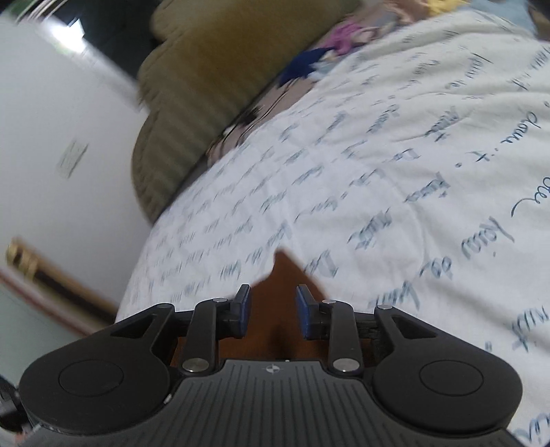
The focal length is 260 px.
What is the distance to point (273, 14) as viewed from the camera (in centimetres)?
105.8

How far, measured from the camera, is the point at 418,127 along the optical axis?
0.697 ft

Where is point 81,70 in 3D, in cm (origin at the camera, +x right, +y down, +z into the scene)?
(-91.8, -76.7, 77.4)

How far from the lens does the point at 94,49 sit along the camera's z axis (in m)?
0.791

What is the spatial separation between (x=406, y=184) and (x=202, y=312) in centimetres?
18.9

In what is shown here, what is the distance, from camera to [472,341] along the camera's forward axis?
0.100 meters

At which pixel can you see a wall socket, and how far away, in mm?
[72,158], 869 mm

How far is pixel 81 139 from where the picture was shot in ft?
2.858

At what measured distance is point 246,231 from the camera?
0.342 metres

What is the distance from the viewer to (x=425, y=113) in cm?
21.2

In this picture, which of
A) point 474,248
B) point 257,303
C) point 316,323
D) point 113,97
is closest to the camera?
point 316,323

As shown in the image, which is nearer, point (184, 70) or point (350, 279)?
point (350, 279)

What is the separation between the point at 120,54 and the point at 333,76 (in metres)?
1.157

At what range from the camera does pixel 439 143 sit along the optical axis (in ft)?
0.605

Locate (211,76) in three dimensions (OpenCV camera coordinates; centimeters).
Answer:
(-29.4, -73.5, 103.3)

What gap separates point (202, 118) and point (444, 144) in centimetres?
110.6

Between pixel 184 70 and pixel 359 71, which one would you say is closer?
pixel 359 71

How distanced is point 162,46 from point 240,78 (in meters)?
0.430
